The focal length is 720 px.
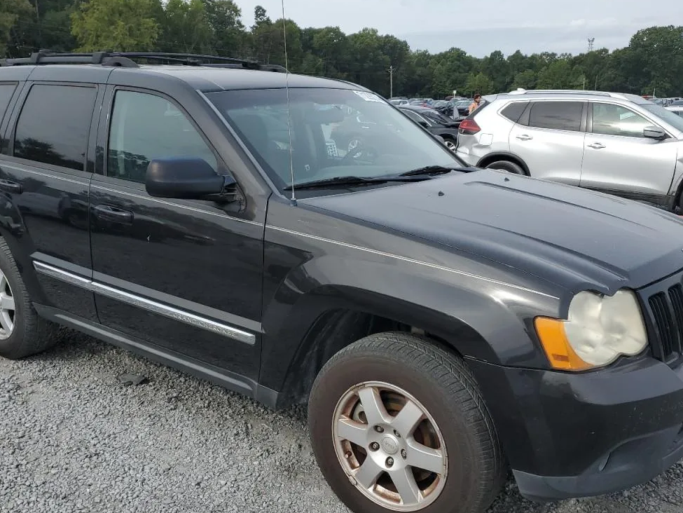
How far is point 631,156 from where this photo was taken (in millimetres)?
9460

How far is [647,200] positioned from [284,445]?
25.0ft

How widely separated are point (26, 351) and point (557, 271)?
340 cm

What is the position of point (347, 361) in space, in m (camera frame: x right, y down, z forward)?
(0.02, 0.41, 2.76)

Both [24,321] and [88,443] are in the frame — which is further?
[24,321]

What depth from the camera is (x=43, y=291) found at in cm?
410

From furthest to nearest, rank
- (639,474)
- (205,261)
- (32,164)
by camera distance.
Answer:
(32,164), (205,261), (639,474)

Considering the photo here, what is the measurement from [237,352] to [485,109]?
8330 millimetres

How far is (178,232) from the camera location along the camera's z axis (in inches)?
129

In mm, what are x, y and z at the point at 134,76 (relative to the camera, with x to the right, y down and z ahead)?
(-1062, -922, 3677)

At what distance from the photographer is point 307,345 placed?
2976 millimetres

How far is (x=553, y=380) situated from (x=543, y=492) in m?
0.42

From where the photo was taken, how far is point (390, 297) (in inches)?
104

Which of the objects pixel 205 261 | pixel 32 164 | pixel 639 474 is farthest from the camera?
pixel 32 164

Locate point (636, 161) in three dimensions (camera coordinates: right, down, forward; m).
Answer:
(3.83, -1.23, 9.44)

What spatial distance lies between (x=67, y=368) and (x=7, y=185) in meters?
1.18

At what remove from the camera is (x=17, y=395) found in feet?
13.3

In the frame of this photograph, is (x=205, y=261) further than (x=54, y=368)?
No

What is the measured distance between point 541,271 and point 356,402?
2.91ft

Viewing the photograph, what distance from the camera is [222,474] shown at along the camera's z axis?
3.25m

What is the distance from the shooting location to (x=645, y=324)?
8.32ft

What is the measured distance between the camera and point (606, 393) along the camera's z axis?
2361mm
